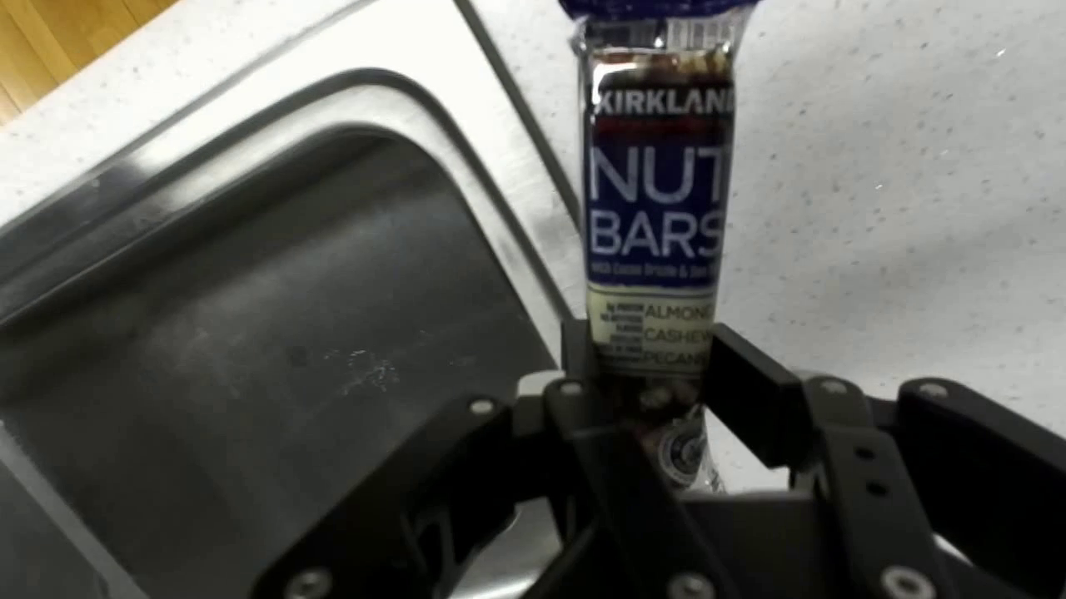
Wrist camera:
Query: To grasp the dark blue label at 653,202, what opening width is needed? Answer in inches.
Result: 1.2 inches
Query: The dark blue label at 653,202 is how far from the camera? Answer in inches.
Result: 5.1 inches
